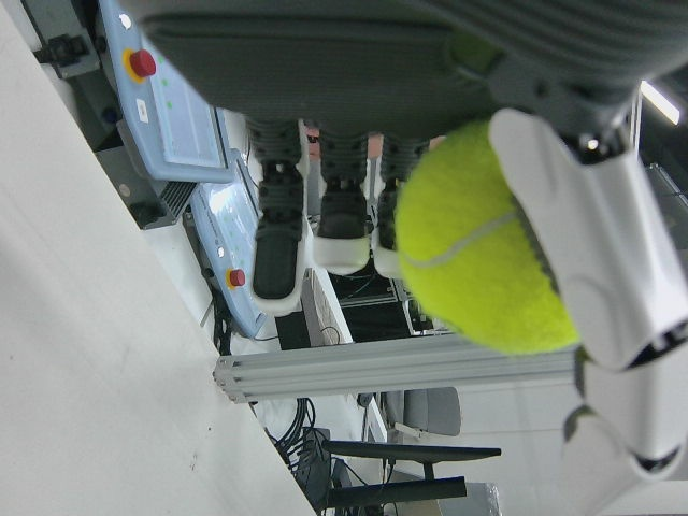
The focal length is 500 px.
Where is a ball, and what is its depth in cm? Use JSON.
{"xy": [471, 268], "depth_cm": 10.5}
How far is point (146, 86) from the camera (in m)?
0.558
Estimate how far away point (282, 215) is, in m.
0.168
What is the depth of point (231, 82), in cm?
9.1
